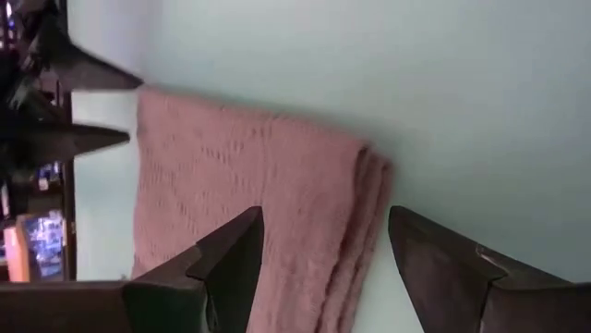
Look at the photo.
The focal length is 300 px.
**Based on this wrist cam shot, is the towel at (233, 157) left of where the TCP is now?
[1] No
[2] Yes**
2

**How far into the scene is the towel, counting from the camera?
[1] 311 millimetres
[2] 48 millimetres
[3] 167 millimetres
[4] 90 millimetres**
3

